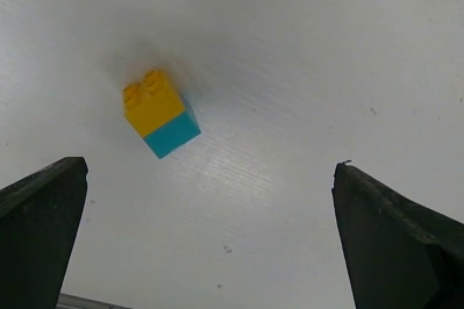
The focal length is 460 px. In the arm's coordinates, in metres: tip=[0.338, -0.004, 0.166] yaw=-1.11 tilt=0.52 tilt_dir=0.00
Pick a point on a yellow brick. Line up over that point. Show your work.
Yellow brick: at (151, 101)
Spot straight below the gripper: (156, 47)
Gap right in the picture ~ -0.008 m
Gap up in the picture ~ -0.024 m
Picture right, in the arm's axes = (cos(yaw), sin(yaw)) = (cos(-1.11), sin(-1.11)) = (0.445, -0.896)
Picture up, in the arm's axes = (-sin(yaw), cos(yaw)) = (0.896, 0.445)
Move = gap right * picture right + gap up * picture up = -0.008 * (0.445, -0.896) + (-0.024) * (0.896, 0.445) = (-0.025, -0.004) m
Goal = tip + move = (0.338, -0.004) + (-0.025, -0.004) = (0.313, -0.008) m
Length of the move = sqrt((-0.025)**2 + (-0.004)**2) = 0.025 m
Lined up to begin with (within 0.02 m)? 0.025 >= 0.02, so no
